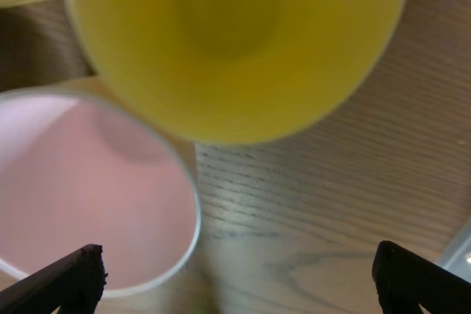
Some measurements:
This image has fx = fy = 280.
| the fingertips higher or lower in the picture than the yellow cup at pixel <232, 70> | lower |
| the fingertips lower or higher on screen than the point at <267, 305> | higher |
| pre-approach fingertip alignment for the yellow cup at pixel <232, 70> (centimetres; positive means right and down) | [0.0, -4.8] |
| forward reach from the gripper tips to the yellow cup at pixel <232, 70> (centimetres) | 7.9 |
